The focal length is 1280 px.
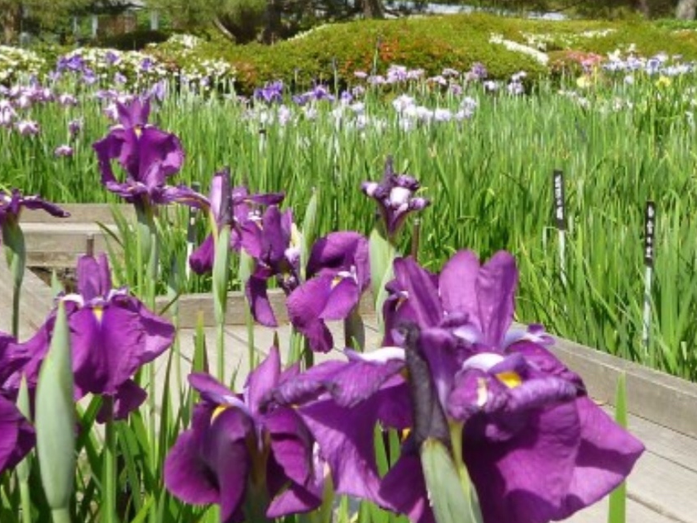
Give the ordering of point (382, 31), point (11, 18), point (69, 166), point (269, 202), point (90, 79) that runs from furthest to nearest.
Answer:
point (11, 18) → point (382, 31) → point (90, 79) → point (69, 166) → point (269, 202)

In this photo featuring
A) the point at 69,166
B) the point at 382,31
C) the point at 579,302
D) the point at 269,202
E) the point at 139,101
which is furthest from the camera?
the point at 382,31

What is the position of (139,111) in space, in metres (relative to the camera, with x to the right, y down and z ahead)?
(-0.56, -0.40, 3.41)

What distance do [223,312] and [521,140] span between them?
13.9ft

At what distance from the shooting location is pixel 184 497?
111cm

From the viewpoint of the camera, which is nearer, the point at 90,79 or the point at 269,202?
the point at 269,202

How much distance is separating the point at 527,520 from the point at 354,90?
7.88 meters

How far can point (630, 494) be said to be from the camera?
2951mm

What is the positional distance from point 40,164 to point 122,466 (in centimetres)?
514

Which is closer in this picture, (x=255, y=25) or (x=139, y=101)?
(x=139, y=101)

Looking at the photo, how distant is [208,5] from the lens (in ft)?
87.3

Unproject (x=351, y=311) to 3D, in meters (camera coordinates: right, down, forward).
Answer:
(0.00, 0.07, 1.74)

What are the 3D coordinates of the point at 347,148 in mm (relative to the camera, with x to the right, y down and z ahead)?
(-5, -537, 6122)

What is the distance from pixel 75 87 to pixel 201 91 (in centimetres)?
102

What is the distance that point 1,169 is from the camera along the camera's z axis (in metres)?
6.86

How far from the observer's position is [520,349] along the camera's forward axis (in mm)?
892

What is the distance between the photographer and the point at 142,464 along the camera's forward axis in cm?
209

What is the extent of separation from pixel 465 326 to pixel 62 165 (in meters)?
6.22

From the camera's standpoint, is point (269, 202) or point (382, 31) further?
point (382, 31)

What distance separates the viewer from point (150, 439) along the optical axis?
2004 millimetres

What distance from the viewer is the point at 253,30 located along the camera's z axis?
1137 inches

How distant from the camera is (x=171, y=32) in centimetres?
2797

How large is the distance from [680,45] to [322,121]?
13901 mm
